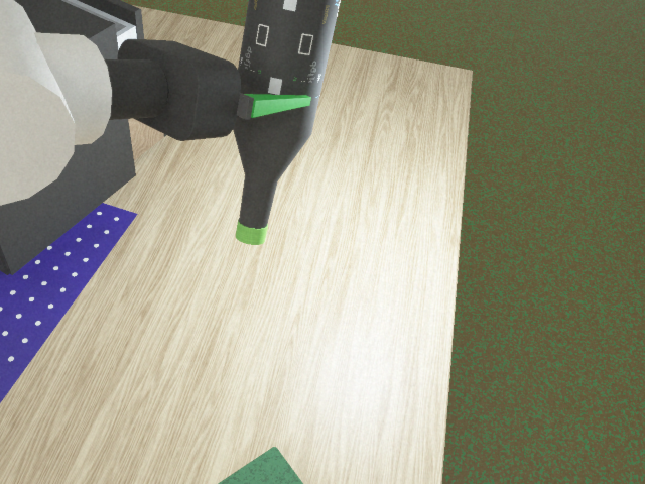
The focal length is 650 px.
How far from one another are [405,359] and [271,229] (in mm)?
267

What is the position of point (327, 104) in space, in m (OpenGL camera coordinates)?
(0.007, 0.241, -1.133)

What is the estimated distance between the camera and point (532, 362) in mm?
1901

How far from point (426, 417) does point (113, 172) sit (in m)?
0.539

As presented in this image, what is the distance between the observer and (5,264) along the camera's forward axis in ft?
2.634

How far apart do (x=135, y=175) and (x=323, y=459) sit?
509 mm

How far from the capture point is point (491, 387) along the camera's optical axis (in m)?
1.829

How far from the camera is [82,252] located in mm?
854

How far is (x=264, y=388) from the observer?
75.3cm

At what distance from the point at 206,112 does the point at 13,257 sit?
481mm

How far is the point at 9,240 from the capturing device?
0.783 meters

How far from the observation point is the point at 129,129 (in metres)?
0.897

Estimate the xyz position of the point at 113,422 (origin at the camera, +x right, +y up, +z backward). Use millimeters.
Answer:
(-231, -200, -703)

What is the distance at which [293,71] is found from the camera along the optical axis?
53.5cm
